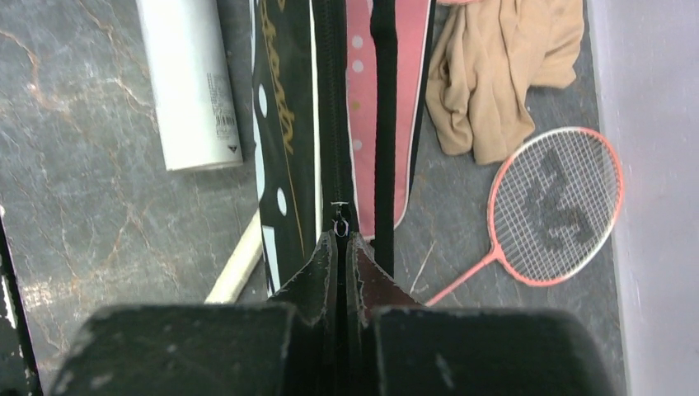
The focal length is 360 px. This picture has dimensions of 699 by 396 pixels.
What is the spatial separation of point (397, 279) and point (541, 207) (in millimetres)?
223

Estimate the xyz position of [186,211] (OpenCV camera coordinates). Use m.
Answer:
(-0.157, 0.012, 0.347)

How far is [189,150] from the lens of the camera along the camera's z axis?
11.35 inches

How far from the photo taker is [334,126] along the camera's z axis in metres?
0.134

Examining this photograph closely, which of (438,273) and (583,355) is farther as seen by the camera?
(438,273)

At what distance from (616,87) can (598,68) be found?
3.9 cm

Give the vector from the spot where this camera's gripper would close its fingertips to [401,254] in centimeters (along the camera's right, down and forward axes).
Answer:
(6.4, 4.8, 26.9)

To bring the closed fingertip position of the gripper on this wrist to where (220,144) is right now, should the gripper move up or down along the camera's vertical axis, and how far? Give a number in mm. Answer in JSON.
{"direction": "up", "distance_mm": 62}

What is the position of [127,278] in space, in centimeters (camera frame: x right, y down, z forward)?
(-20.8, 7.5, 33.3)

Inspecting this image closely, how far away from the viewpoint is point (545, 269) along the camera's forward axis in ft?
1.563

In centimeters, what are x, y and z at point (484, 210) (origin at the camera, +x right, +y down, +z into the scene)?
(17.3, 1.5, 45.1)

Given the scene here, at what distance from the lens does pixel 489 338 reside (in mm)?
32

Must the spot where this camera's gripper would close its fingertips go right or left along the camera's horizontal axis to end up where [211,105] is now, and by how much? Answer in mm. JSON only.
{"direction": "left", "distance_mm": 112}

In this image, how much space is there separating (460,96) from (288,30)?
28.1 centimetres

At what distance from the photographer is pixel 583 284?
19.92 inches

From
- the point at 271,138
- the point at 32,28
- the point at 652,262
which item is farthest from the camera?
the point at 652,262

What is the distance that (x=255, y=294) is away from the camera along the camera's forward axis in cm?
36.9

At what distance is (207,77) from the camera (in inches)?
11.59

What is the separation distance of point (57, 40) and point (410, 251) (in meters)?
0.402

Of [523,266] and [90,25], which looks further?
[523,266]

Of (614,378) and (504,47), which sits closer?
(504,47)

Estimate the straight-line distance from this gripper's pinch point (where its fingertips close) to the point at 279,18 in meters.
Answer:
0.106

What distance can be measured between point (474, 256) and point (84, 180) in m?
0.428

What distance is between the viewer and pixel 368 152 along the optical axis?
0.365 metres

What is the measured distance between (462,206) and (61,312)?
428 mm

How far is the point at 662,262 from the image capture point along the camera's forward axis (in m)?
0.492

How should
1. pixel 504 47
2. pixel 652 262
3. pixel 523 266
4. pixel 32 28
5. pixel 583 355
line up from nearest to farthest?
1. pixel 583 355
2. pixel 32 28
3. pixel 504 47
4. pixel 523 266
5. pixel 652 262
